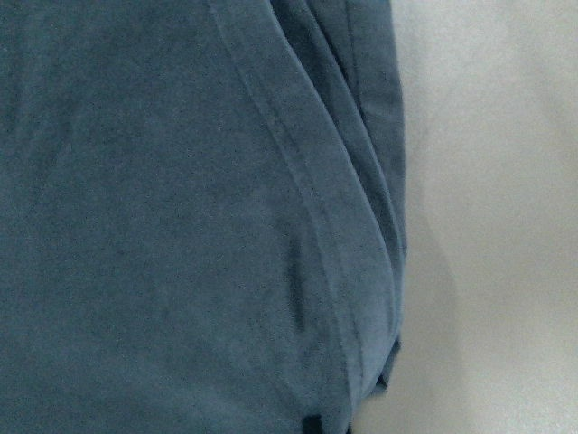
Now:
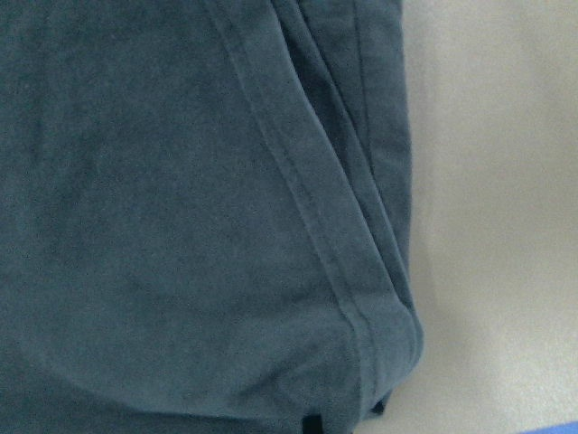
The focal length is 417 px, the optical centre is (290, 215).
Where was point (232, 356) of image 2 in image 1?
out of view
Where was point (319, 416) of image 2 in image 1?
moved
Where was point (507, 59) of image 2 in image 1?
[567, 167]
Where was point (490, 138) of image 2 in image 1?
[549, 245]
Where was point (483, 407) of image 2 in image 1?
out of view
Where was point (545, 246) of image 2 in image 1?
out of view
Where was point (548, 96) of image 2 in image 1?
out of view
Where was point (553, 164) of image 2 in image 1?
out of view
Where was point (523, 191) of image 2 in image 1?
out of view
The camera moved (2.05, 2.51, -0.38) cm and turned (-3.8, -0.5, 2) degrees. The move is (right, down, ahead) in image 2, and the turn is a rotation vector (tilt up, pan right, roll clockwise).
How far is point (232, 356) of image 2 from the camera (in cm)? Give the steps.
Match in image 1: out of view, so can't triangulate
Depth ≈ 15.0 cm
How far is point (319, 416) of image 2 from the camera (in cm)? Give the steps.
Match in image 1: it moved, so can't triangulate
Depth ≈ 14.1 cm
